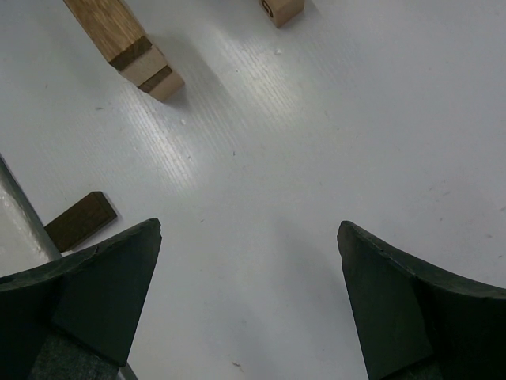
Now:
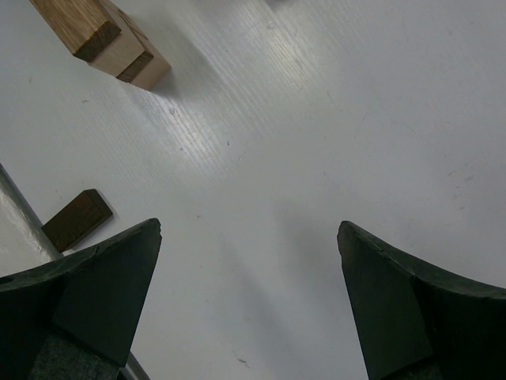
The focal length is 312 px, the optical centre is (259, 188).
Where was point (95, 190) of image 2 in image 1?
[101, 192]
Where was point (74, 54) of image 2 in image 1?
[110, 62]
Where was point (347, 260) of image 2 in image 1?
on the gripper
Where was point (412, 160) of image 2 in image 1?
[398, 175]
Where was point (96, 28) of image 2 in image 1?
[132, 41]
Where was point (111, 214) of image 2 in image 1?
[115, 215]
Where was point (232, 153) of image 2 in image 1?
[236, 162]
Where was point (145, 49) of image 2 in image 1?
[167, 64]
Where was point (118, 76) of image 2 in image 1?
[139, 86]
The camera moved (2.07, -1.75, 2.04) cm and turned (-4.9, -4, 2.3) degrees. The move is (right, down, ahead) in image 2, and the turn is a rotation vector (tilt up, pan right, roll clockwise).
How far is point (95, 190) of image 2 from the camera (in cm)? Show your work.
Match in image 1: (101, 192)
Lens distortion: small
Corrected for the turn = (101, 192) rotated by (4.9, 4, -2.3) degrees = (127, 171)
Parallax in x = 127 - 95 = 32 px
Pixels from centre = 127 - 259 = -132 px
Depth = (focal length * move right - pixels from centre * move ahead) / parallax = (312 * 2.07 - (-132) * 2.04) / 32 = (645.84 - (-269.28)) / 32 = 915.12 / 32 = 28.6 cm
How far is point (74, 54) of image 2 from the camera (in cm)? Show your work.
Match in image 1: (110, 62)
Lens distortion: small
Corrected for the turn = (110, 62) rotated by (4.9, 4, -2.3) degrees = (125, 40)
Parallax in x = 125 - 74 = 51 px
Pixels from centre = 125 - 259 = -134 px
Depth = (focal length * move right - pixels from centre * move ahead) / parallax = (312 * 2.07 - (-134) * 2.04) / 51 = (645.84 - (-273.36)) / 51 = 919.2 / 51 = 18.0 cm
